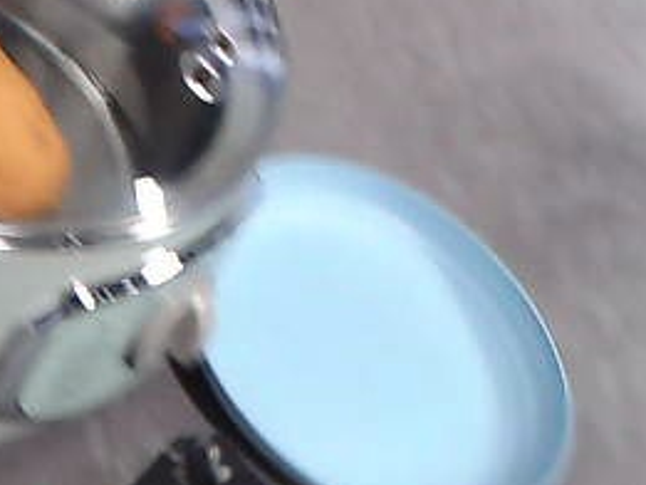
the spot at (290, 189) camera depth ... 0.558 m
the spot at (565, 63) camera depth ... 0.820 m
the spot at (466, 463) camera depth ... 0.513 m
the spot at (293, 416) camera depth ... 0.477 m
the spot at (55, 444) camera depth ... 0.418 m
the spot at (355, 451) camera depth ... 0.484 m
